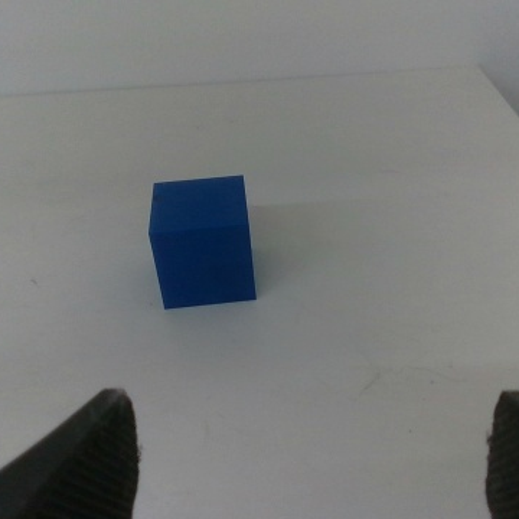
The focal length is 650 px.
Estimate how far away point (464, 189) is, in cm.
43.9
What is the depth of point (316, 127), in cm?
53.1
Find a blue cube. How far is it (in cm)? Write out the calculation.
Pixel: (202, 240)
Endpoints: (194, 180), (206, 305)
Span in pixels = √((206 − 194)² + (305 − 180)²) = 126 px
Physical span ≈ 6.9 cm
Depth = focal length × physical span / span in pixels = 650 × 6.9 / 126 = 35.6 cm
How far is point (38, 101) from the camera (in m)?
0.61
